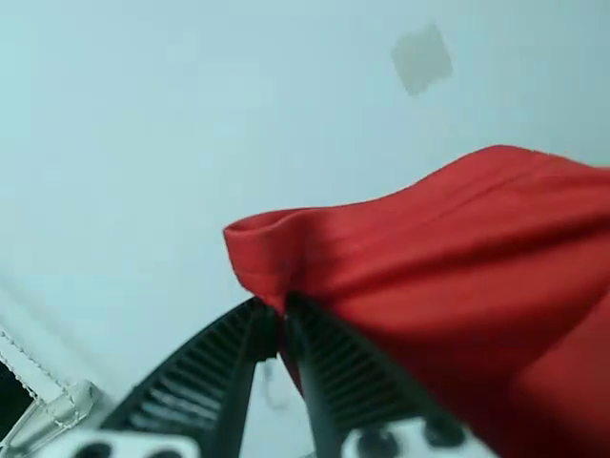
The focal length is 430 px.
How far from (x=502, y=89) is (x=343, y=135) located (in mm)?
191

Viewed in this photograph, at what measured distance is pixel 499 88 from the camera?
0.500 m

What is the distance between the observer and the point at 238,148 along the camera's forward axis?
50.8cm

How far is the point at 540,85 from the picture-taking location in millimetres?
501

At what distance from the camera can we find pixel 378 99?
50.0 cm

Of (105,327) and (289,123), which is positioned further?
(105,327)

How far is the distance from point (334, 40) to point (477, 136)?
0.203m

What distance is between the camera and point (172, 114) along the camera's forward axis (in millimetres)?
494

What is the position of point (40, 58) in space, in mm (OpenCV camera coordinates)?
(-288, -188, 471)

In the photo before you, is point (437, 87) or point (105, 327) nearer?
point (437, 87)

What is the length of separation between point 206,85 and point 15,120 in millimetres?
220

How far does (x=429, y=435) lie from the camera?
7.3 cm

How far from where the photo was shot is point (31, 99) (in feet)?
1.583

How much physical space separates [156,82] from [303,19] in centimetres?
17.7

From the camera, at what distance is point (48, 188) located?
0.512 metres

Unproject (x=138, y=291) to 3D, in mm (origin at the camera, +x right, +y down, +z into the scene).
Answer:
(-212, 78, 555)

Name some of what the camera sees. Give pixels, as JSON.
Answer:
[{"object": "shirt", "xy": [477, 259]}]
